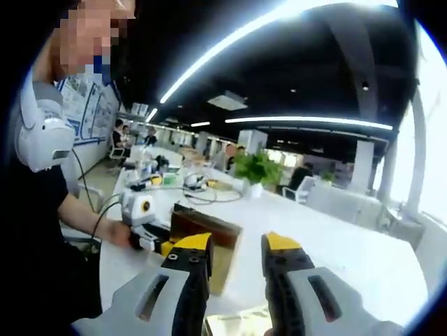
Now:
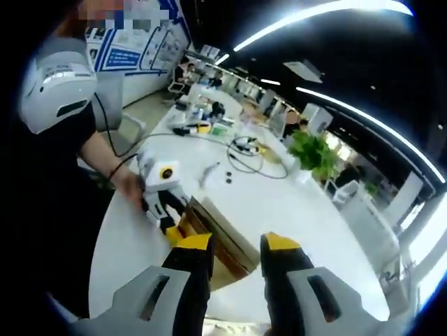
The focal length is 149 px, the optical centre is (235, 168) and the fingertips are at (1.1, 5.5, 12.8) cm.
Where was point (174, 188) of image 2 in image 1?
[153, 221]
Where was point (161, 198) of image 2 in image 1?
[147, 229]
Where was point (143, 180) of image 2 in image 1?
[128, 216]
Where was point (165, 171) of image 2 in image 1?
[144, 203]
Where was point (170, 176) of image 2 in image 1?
[149, 208]
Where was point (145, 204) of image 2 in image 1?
[135, 236]
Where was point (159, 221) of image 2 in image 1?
[153, 242]
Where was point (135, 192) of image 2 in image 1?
[121, 232]
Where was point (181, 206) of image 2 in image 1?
[164, 231]
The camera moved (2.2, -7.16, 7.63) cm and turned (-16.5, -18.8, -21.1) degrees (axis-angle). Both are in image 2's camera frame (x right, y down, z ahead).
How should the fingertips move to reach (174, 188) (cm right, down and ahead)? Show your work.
Match in image 1: (153, 221)
Lens distortion: large, but it mostly cancels out here
With the camera's turn undone = (153, 221) rotated by (16.5, 18.8, 21.1) degrees = (206, 154)
Parallax in y = 154 - 188 = -34 px
Pixels from centre = 154 - 168 = -14 px
Depth = (focal length * move down - pixels from centre * move ahead) / parallax = (149 * (-7.16) - (-14) * 7.63) / (-34) = (-1066.84 - (-106.82)) / (-34) = -960.02 / (-34) = 28.2 cm
Right of the camera: about -12.3 cm
Down from the camera: about 4.1 cm
From the fingertips = (right, down, depth) - fingertips = (-12.3, 4.1, 28.2) - (1.1, 5.5, 12.8) = (-13.4, -1.4, 15.4) cm
Is that point where the fingertips would close? no
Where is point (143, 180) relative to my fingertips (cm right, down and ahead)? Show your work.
Match in image 1: (128, 216)
Lens distortion: too large to triangulate
Estimated depth: about 24.9 cm
Right of the camera: about -17.9 cm
Down from the camera: about 2.3 cm
From the fingertips = (right, down, depth) - fingertips = (-17.9, 2.3, 24.9) - (1.1, 5.5, 12.8) = (-19.0, -3.2, 12.1) cm
Is that point where the fingertips would close? no
